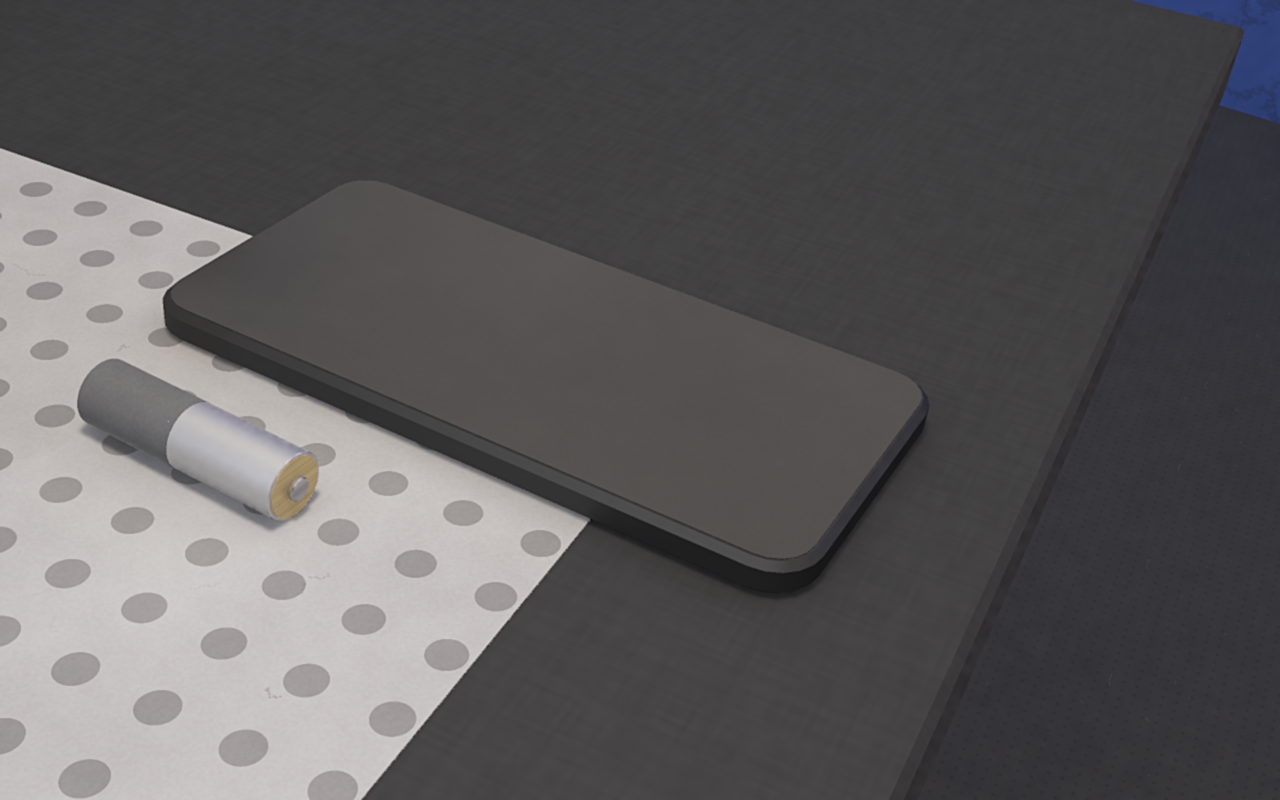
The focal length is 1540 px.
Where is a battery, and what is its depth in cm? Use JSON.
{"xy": [199, 439], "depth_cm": 29.1}
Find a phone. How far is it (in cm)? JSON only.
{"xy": [563, 377], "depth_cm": 32.6}
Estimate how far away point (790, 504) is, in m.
0.298
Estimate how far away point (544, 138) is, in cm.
43.4
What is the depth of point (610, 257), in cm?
38.4
